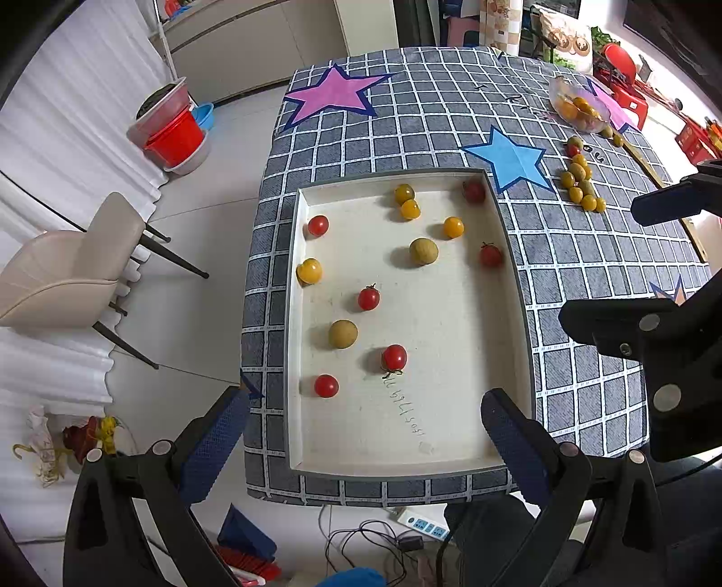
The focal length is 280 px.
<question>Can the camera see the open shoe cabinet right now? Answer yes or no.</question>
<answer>No.</answer>
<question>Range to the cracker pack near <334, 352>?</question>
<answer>This image doesn't seem to have a cracker pack in it.</answer>
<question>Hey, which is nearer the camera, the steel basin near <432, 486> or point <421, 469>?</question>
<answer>I don't see the steel basin anywhere in the frame.</answer>
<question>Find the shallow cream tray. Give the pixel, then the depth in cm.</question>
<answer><515, 288>, 22.6 cm</answer>
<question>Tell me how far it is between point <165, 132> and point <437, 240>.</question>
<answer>148.9 cm.</answer>
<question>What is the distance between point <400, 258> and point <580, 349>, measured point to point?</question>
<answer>21.6 cm.</answer>
